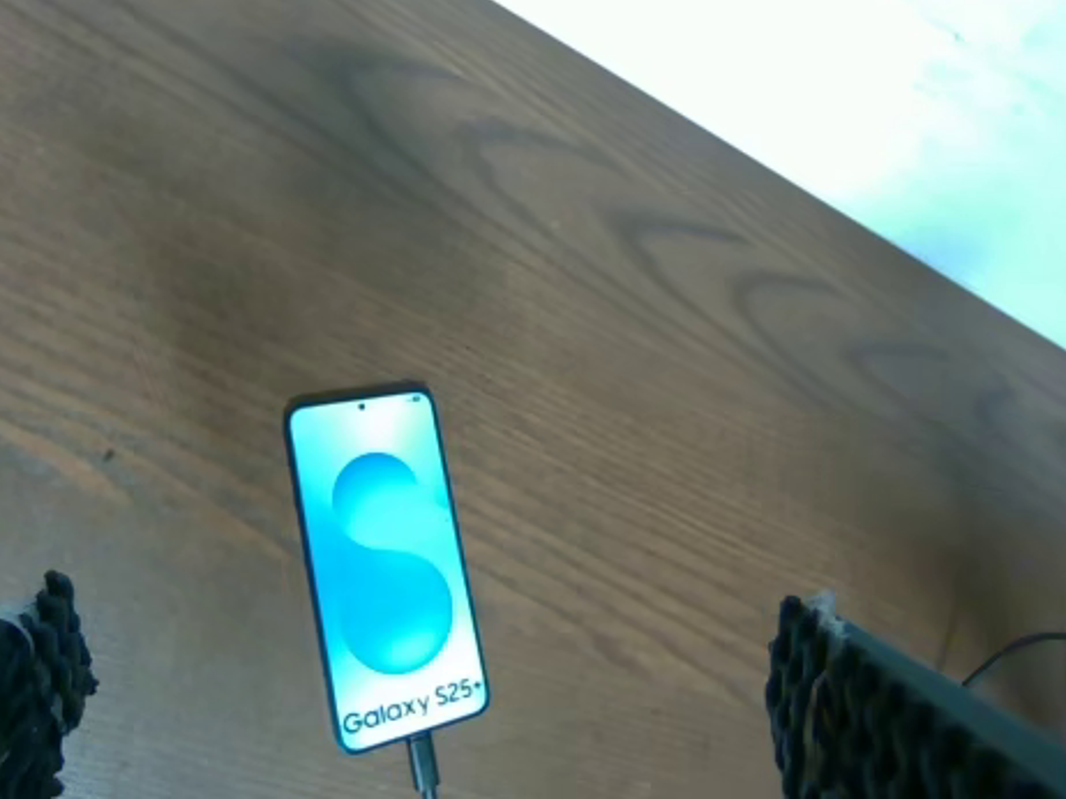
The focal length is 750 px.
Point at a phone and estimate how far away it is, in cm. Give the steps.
Position in the image: (370, 474)
Edges: (357, 391), (414, 733)
Span in pixels = √((414 − 357)² + (733 − 391)²) = 347 px
Actual span ≈ 15.8 cm
Depth = focal length × actual span / span in pixels = 750 × 15.8 / 347 = 34.1 cm
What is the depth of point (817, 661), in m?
0.090
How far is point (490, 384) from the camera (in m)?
0.399
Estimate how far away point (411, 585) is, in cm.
35.1
